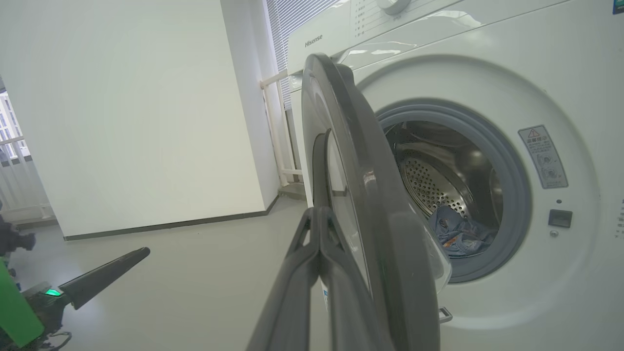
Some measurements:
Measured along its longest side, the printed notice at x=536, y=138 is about 3 in.
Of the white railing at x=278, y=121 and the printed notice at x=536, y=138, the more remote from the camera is the white railing.
